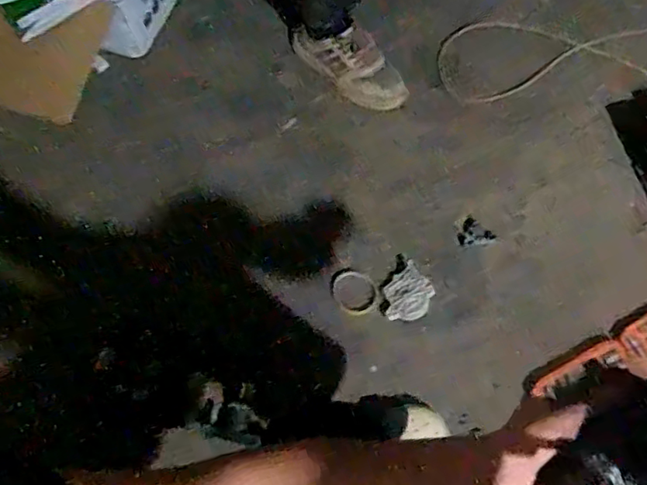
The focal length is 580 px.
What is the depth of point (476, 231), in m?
1.16
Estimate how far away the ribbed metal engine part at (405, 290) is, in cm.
107.2
